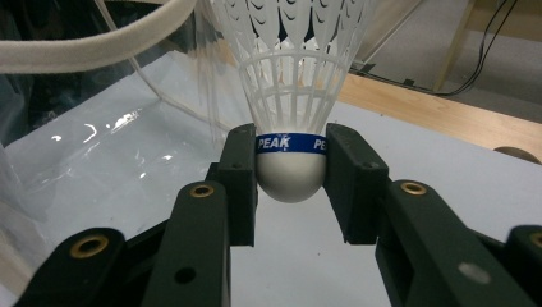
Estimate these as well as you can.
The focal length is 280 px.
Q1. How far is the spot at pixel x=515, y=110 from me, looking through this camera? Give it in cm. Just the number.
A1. 131.2

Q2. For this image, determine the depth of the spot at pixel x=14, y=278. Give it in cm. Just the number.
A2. 24.7

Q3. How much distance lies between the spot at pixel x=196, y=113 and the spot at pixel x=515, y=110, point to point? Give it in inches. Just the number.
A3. 62.5

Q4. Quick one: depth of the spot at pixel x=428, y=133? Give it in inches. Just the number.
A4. 12.7

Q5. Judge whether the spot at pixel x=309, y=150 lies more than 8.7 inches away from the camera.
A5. Nope

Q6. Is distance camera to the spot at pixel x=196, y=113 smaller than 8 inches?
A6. Nope

